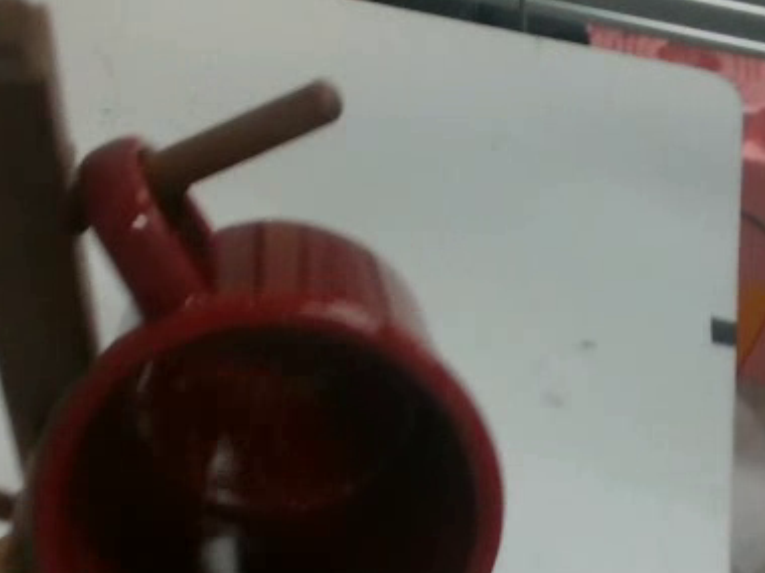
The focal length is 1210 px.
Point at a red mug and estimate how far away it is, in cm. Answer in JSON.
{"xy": [270, 445], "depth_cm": 34.3}
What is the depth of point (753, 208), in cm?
114.6
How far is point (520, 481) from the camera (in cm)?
56.6
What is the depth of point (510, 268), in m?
0.65
